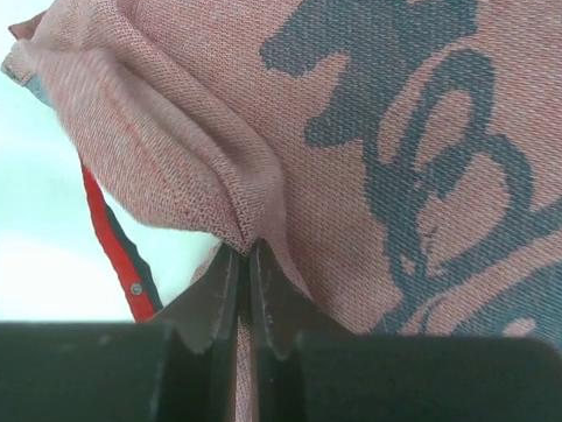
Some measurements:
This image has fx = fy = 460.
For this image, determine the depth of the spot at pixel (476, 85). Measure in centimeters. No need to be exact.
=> 16 cm.
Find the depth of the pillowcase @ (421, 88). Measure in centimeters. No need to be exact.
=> 16 cm.
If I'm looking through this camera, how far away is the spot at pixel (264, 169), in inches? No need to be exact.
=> 6 in.
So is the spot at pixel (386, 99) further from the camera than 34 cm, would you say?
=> No.
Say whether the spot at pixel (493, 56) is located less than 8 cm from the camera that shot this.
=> No.
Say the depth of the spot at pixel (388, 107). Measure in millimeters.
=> 165 mm.
